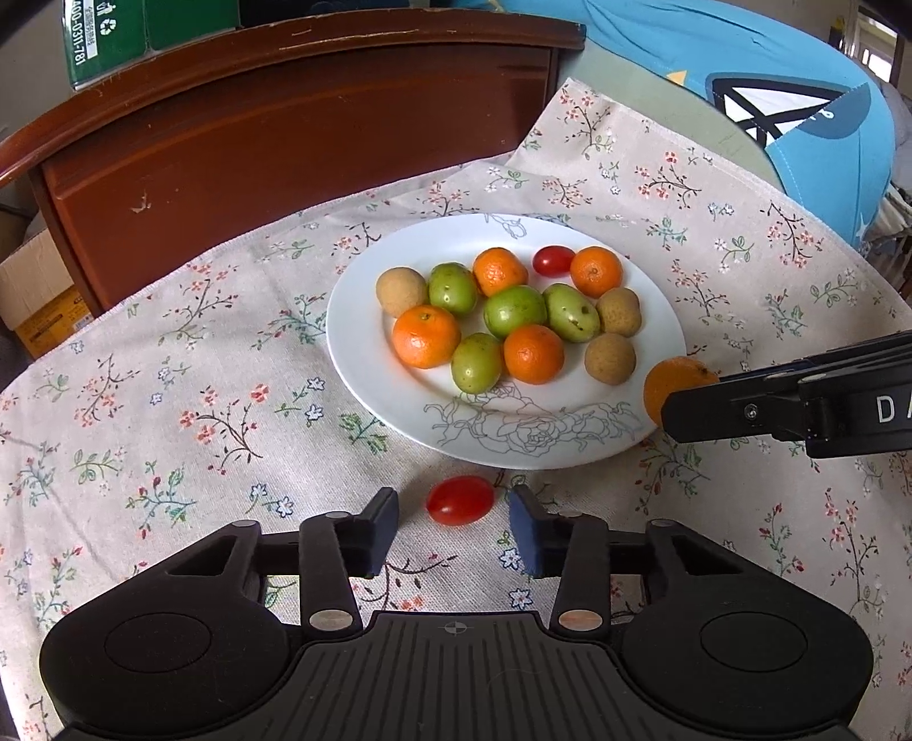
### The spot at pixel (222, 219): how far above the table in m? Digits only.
0.030

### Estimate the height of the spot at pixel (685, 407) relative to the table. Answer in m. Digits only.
0.060

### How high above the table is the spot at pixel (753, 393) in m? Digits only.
0.084

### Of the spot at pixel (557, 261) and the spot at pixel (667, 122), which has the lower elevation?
spot at pixel (557, 261)

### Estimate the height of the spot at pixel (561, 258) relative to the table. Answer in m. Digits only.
0.017

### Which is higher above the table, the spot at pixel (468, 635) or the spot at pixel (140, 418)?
spot at pixel (468, 635)

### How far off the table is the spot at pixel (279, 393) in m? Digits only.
0.000

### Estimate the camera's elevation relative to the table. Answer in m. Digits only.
0.165

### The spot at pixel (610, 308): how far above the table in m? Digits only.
0.021

